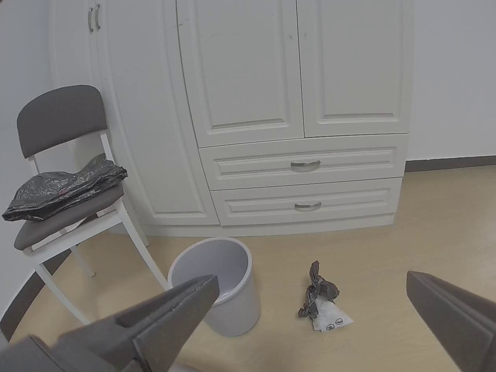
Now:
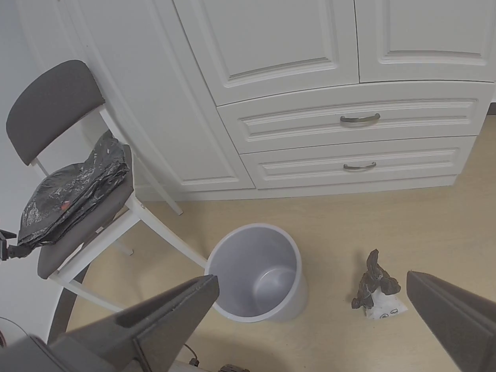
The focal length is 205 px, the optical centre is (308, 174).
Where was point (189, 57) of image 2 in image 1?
[185, 107]
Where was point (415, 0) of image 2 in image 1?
[341, 80]
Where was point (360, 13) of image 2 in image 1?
[304, 89]
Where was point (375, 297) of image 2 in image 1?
[319, 304]
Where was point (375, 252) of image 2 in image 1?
[316, 263]
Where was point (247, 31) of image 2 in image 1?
[229, 96]
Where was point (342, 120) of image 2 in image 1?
[292, 165]
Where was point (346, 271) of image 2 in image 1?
[296, 293]
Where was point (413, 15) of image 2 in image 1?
[340, 90]
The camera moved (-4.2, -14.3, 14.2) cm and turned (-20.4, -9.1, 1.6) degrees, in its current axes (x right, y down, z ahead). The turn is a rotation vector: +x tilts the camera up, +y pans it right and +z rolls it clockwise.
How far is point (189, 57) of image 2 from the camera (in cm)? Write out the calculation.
Same point in image 1: (185, 107)
Lens distortion: too large to triangulate
Depth ~ 43.6 cm
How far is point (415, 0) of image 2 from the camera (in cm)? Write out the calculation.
Same point in image 1: (341, 80)
Lens distortion: too large to triangulate
Depth ~ 32.1 cm
